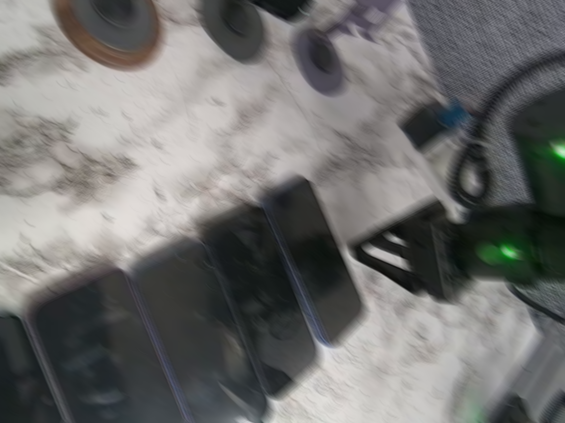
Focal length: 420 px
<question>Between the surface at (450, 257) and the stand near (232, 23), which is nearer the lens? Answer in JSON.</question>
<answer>{"value": "surface at (450, 257)"}</answer>
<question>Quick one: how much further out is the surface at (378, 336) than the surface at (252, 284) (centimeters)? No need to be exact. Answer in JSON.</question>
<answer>{"value_cm": 11}</answer>
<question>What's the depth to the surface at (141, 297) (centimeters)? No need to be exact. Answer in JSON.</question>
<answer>{"value_cm": 28}</answer>
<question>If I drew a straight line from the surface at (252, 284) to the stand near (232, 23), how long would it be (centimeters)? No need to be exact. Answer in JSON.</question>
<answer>{"value_cm": 25}</answer>
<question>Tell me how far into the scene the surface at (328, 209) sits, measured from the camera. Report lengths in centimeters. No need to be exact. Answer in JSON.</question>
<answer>{"value_cm": 46}</answer>
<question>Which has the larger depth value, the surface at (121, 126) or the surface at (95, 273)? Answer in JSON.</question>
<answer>{"value": "surface at (121, 126)"}</answer>
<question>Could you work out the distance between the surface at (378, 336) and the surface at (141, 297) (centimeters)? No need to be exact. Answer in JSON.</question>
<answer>{"value_cm": 28}</answer>
